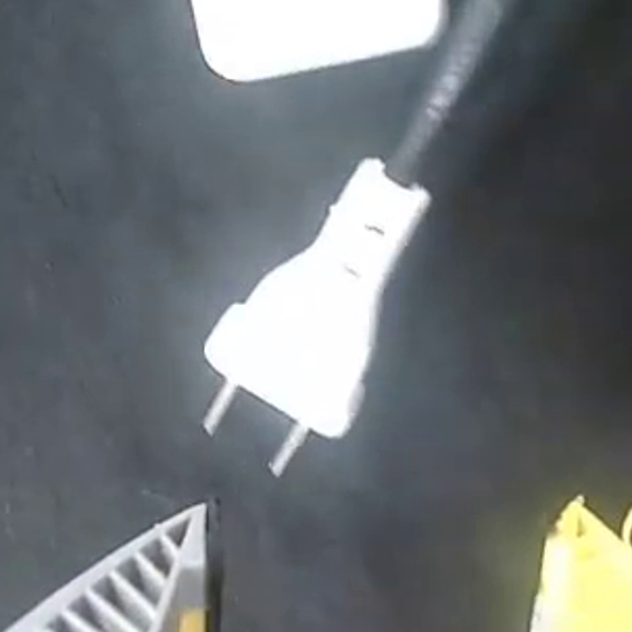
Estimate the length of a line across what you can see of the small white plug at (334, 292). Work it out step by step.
Actual size ≈ 3.5 cm
Edge pixels: (266, 401), (401, 186)
Size in the image = √((401 − 266)² + (401 − 186)²) = 254 px
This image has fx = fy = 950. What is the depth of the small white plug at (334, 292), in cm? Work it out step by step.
Depth = focal length × actual size / size in the image = 950 × 3.5 / 254 = 13.1 cm
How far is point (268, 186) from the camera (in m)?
0.136
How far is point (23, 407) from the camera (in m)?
0.158
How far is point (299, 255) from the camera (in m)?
0.133
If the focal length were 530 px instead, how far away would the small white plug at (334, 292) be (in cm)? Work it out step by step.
Depth = focal length × actual size / size in the image = 530 × 3.5 / 254 = 7.3 cm
